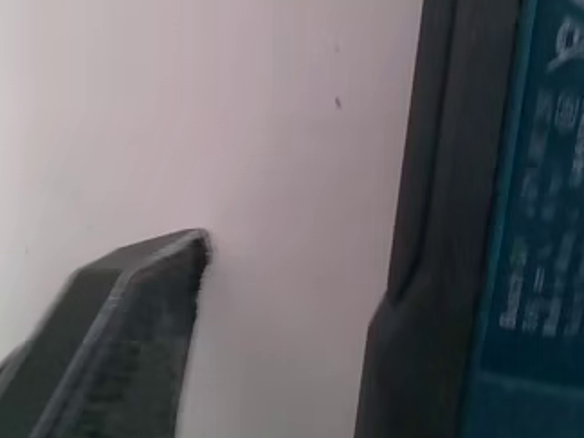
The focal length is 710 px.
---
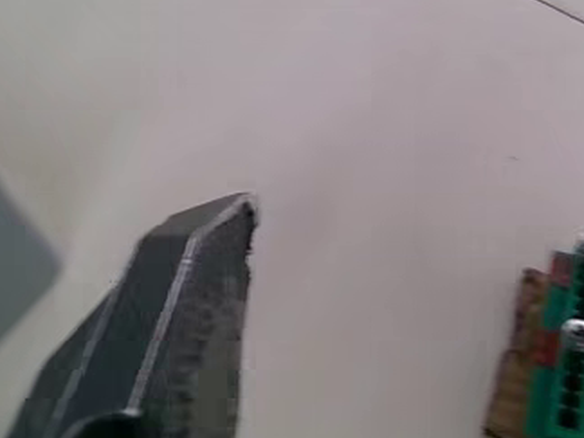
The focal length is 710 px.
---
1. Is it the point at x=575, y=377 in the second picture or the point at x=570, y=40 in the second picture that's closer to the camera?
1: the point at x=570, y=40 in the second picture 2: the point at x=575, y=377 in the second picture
2
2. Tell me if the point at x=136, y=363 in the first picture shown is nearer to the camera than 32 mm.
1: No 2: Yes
1
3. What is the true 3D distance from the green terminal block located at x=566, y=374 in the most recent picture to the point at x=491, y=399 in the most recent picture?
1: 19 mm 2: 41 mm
1
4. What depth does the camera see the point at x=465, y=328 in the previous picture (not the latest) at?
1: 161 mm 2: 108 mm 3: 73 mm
3
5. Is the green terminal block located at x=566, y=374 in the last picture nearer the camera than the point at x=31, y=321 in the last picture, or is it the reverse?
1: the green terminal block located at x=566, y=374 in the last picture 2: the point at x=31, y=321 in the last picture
1
